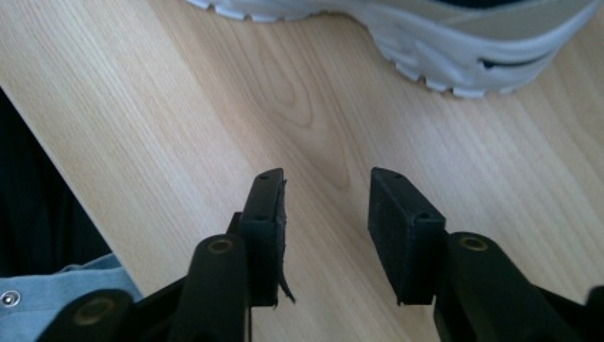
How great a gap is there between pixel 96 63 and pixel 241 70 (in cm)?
7.1

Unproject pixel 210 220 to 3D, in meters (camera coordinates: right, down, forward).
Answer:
(-0.046, 0.025, 0.157)

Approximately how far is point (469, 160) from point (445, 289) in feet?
0.362

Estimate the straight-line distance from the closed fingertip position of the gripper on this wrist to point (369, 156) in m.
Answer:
0.054

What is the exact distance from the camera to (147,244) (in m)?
0.157

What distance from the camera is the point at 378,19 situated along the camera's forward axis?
0.132 meters

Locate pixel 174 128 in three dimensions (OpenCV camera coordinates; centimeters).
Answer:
(-6.3, -2.1, 15.3)

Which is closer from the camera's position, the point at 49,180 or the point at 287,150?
the point at 287,150

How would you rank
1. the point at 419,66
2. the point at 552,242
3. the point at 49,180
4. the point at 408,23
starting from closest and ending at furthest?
the point at 408,23 < the point at 419,66 < the point at 552,242 < the point at 49,180

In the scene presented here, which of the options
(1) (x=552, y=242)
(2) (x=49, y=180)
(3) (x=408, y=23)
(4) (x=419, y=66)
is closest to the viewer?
(3) (x=408, y=23)

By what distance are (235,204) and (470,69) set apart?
0.408ft

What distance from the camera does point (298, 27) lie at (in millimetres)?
152

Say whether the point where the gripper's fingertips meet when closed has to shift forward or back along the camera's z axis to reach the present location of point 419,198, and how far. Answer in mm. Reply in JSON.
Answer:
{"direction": "back", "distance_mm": 30}

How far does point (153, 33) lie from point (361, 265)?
6.15 inches

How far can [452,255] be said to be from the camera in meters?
0.066

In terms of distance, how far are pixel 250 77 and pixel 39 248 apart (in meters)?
0.188

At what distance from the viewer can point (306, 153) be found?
157mm

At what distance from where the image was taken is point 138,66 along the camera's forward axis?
15.1 centimetres

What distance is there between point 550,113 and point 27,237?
1.058 feet

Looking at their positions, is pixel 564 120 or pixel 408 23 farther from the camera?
pixel 564 120

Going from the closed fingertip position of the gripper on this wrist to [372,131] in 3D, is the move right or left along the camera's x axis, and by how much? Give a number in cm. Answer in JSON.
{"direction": "right", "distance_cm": 2.7}

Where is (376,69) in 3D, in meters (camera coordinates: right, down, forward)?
(0.038, -0.051, 0.155)

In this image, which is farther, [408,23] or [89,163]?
[89,163]

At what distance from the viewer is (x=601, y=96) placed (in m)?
0.160

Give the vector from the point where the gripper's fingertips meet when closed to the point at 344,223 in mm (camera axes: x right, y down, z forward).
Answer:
(13, 20, 47)

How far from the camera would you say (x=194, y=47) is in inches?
5.96

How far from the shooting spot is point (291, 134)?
156 mm
